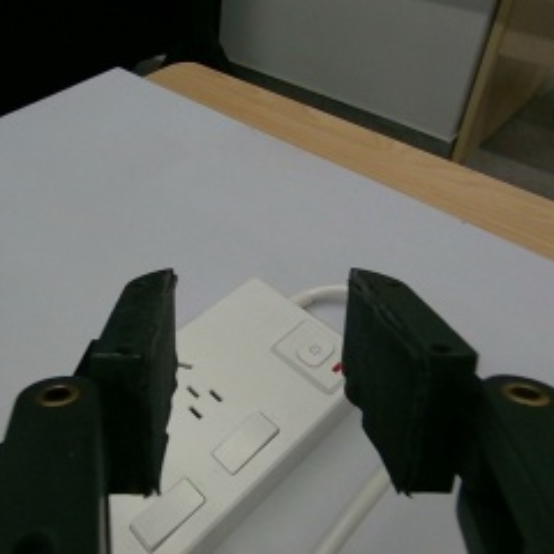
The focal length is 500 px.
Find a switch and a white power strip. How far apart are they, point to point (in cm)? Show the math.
Switch: at (255, 432), depth ≈ 22.0 cm
White power strip: at (257, 400), depth ≈ 23.2 cm
Gap across the image ≈ 1.2 cm
Depth gap = 23.2 - 22.0 = 1.2 cm
Total distance = sqrt(gap across the image^2 + depth gap^2) = sqrt(1.2^2 + 1.2^2) = 1.7 cm
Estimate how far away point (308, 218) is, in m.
0.360
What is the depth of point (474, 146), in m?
1.447
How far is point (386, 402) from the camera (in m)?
0.081
